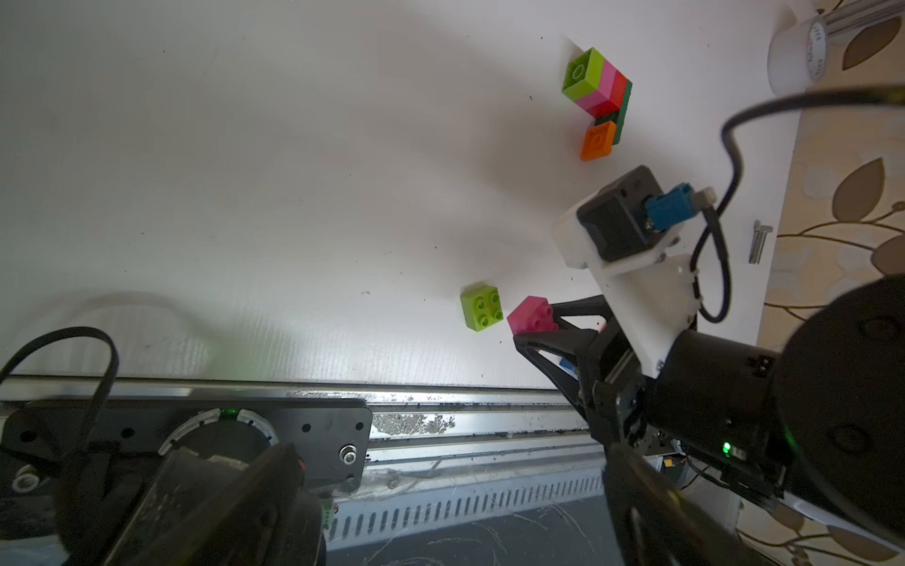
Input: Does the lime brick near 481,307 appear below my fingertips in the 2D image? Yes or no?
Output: no
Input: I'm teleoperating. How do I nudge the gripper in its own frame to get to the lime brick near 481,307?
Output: right 1.2 in; down 2.5 in; forward 7.3 in
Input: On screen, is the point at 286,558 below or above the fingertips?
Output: below
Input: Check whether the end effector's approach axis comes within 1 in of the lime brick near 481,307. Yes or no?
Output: no
